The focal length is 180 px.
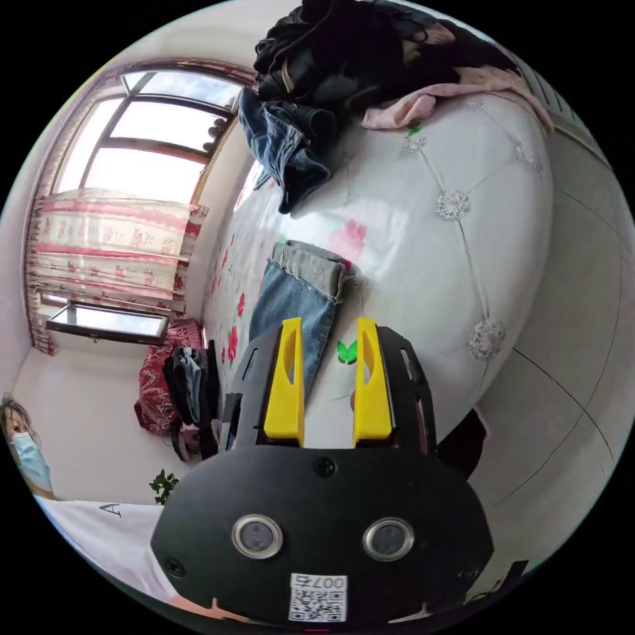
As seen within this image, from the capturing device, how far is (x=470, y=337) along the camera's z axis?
0.117 metres

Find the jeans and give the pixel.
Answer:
(294,311)

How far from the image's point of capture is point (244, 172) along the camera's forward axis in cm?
140.0

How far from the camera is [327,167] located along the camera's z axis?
0.290 meters

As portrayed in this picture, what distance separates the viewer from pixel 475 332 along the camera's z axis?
0.114m

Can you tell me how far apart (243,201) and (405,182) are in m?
1.296

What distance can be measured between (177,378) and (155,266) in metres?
1.492

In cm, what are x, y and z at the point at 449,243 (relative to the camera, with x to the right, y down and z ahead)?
(11.8, -7.1, 13.3)

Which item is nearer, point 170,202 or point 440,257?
point 440,257

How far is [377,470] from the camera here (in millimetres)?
42

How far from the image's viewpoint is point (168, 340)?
1.552 m

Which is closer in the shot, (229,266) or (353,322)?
(353,322)

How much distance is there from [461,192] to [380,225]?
0.102 meters

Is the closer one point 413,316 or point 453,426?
point 453,426

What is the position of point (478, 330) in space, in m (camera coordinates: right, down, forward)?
(0.124, 0.005, 0.112)

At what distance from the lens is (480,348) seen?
4.29 inches

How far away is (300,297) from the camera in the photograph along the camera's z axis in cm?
28.5

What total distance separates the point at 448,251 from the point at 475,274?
0.106 ft

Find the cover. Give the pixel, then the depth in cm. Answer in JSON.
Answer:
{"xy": [423, 265], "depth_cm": 15.3}
